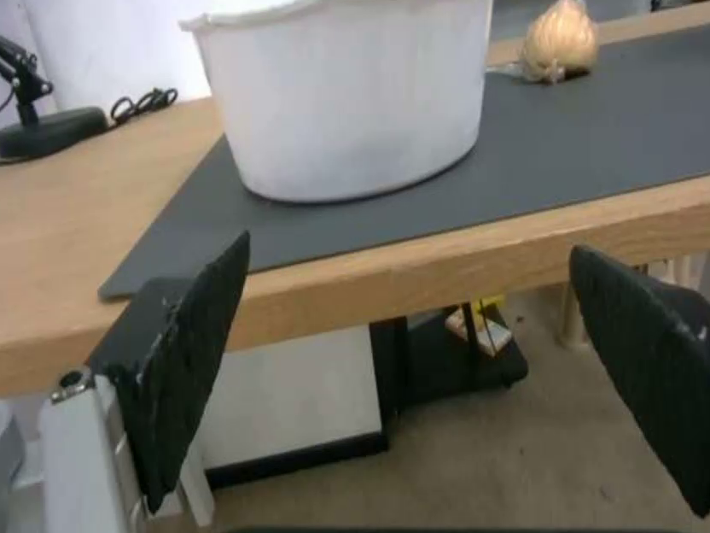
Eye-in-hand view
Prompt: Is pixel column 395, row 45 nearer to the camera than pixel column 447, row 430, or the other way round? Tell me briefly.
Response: Pixel column 395, row 45 is the nearer one.

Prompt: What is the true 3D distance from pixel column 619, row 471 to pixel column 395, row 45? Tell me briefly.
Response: About 106.8 centimetres.

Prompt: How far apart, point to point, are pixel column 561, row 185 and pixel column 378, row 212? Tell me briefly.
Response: Around 12.2 centimetres.

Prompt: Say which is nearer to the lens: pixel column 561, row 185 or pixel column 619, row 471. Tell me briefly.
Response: Pixel column 561, row 185 is closer.

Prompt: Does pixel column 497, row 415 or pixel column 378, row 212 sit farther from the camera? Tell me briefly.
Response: I think pixel column 497, row 415.

